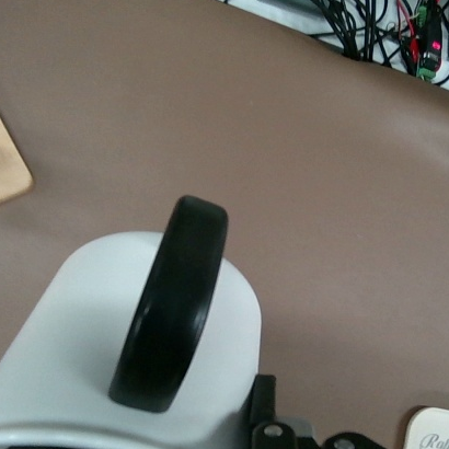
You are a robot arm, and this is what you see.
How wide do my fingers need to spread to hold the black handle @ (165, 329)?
15 mm

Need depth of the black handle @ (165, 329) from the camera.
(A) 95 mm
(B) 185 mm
A

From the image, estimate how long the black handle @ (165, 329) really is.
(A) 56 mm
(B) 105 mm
A

